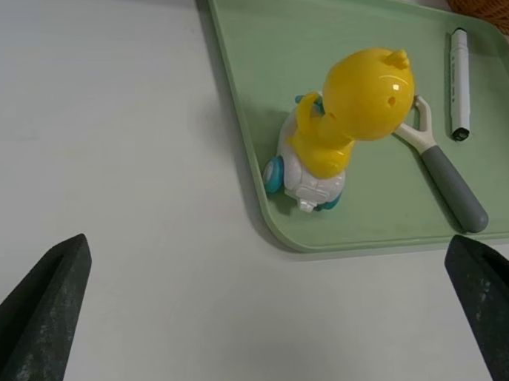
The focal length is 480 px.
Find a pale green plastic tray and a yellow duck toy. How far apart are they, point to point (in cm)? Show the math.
Pale green plastic tray: at (287, 37), depth ≈ 42.4 cm
Yellow duck toy: at (369, 81), depth ≈ 26.8 cm
Offset in the image plane ≈ 10.2 cm
Depth offset = 42.4 - 26.8 = 15.6 cm
Distance = sqrt(offset in the image plane^2 + depth offset^2) = sqrt(10.2^2 + 15.6^2) = 18.6 cm
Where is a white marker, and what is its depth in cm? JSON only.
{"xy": [458, 38], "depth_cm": 51.1}
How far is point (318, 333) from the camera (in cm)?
33.1
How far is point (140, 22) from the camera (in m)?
0.367
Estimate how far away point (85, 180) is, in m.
0.304
